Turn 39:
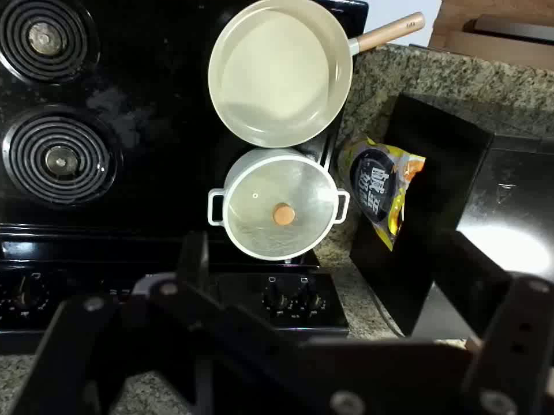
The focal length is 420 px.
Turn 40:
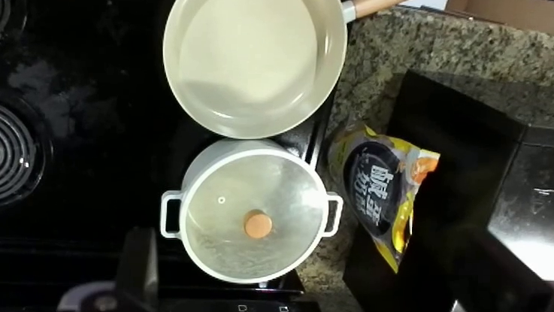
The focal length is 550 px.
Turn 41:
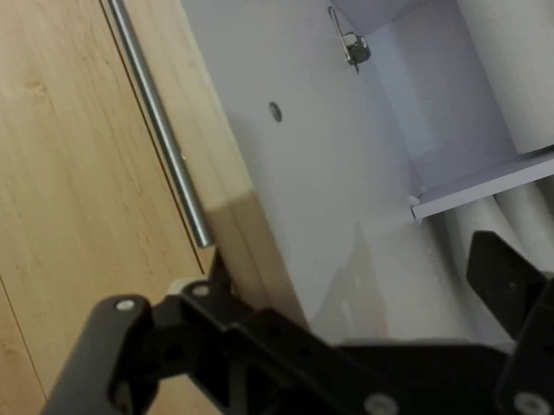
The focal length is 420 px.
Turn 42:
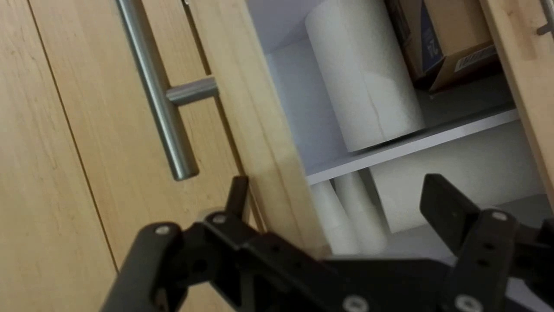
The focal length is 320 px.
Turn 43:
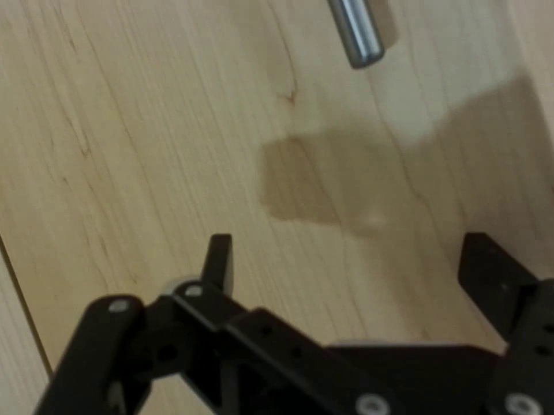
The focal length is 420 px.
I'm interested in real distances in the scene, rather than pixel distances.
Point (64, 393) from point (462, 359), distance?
8.1 centimeters
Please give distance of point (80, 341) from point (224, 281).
Around 4.6 centimeters.
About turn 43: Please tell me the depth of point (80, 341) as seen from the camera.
Estimated at 9.3 centimeters.
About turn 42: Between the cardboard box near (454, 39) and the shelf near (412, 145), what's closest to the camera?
the cardboard box
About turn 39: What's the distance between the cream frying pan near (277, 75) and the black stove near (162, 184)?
~33.7 centimeters
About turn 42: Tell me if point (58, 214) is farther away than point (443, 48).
Yes
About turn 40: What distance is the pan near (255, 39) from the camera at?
That's 88.3 centimeters.
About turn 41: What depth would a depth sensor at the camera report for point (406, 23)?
Maybe 69.7 centimeters.
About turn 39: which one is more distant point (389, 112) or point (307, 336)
Point (389, 112), by depth.
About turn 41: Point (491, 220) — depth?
Roughly 55.9 centimeters from the viewpoint.
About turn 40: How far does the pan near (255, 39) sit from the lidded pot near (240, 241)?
roughly 32.6 centimeters
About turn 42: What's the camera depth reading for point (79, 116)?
Estimated at 50.2 centimeters.
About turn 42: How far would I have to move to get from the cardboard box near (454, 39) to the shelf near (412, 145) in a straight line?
I get 16.5 centimeters.
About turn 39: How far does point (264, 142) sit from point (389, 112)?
approx 33.8 centimeters
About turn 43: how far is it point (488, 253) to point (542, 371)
Roughly 7.1 centimeters.
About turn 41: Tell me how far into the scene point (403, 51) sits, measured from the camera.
Looks like 70.4 centimeters.
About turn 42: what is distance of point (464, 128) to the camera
Approximately 48.4 centimeters.
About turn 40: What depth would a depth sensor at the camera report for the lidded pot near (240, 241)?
Roughly 90.9 centimeters from the viewpoint.
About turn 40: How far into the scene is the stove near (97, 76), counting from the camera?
Maybe 85.3 centimeters.
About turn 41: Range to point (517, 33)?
Maybe 53.4 centimeters.
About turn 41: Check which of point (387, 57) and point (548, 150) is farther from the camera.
I think point (387, 57).
